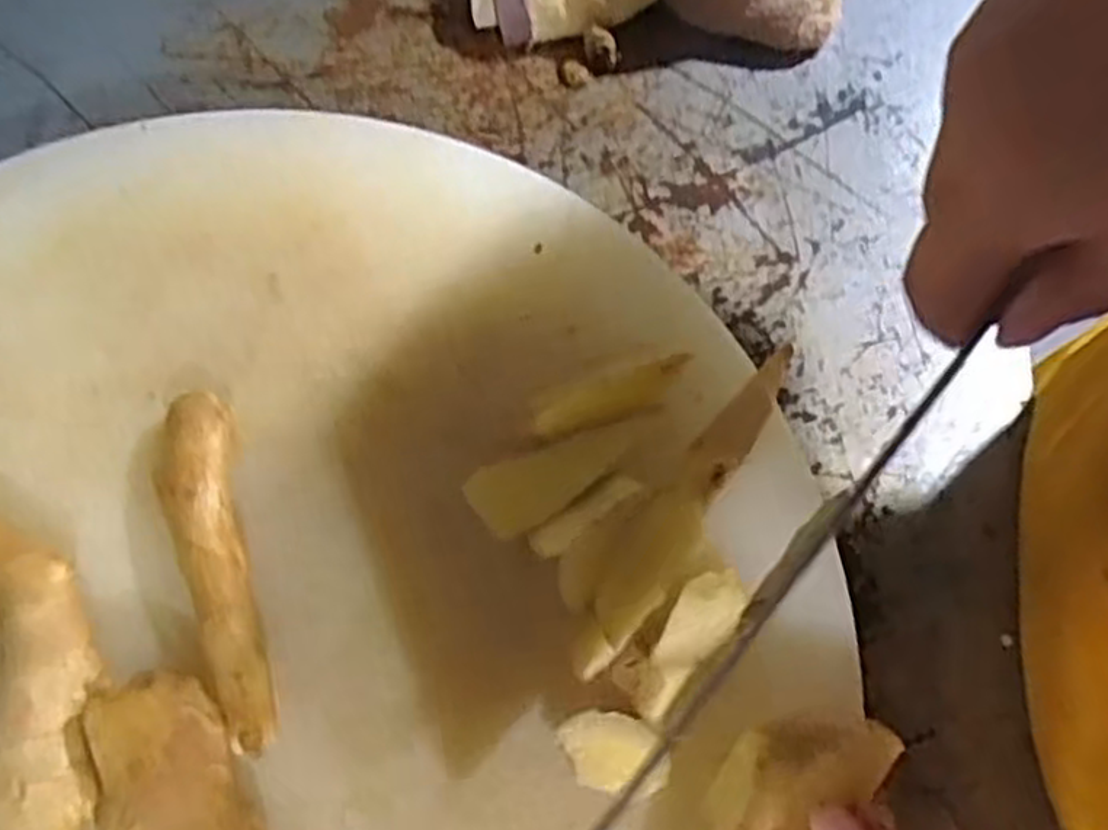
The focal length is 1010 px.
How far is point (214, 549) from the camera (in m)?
0.308
